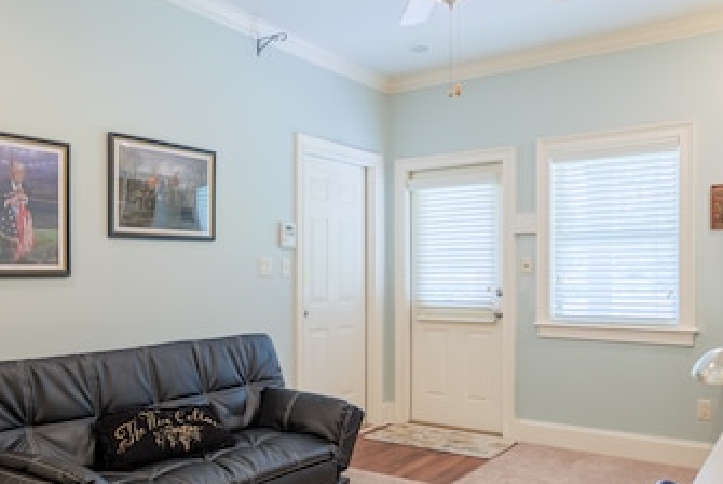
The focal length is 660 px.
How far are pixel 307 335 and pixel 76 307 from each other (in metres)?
1.83

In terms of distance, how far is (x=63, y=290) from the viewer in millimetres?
3011

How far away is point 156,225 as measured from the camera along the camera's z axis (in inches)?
137

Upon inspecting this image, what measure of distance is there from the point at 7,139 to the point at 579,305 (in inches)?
144

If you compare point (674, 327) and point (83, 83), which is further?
point (674, 327)

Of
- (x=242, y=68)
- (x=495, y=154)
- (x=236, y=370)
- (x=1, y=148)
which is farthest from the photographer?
(x=495, y=154)

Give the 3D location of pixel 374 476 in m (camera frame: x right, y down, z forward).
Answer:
(0.07, 1.42, 3.90)

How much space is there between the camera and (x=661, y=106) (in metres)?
4.40

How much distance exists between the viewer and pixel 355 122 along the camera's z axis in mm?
5112

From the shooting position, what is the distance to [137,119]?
3409 millimetres

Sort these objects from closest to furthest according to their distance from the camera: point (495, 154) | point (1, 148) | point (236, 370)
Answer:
1. point (1, 148)
2. point (236, 370)
3. point (495, 154)

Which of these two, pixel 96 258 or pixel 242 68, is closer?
pixel 96 258

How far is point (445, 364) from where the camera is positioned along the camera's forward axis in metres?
5.17

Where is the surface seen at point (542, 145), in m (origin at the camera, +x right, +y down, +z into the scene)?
(1.25, -0.66, 4.76)

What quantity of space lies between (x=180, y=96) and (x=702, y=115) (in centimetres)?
316

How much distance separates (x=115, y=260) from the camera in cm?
327

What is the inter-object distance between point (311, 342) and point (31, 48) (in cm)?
257

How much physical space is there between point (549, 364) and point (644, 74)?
2.01 meters

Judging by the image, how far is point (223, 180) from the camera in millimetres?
3917

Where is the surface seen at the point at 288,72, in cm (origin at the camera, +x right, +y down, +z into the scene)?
(-51, -113, 446)

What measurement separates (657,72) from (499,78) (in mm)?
1052

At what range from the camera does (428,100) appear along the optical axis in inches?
210

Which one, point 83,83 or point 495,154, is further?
point 495,154
